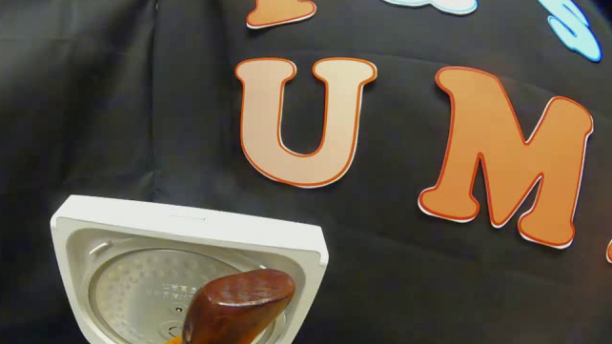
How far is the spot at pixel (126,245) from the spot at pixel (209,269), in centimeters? 6.4 centimeters
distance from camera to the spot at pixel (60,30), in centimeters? 47.6 centimeters
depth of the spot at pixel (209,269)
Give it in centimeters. 20.2 centimeters
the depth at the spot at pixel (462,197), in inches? 21.0 inches
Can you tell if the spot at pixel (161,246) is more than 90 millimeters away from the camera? yes
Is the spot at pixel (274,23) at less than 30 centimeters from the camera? no
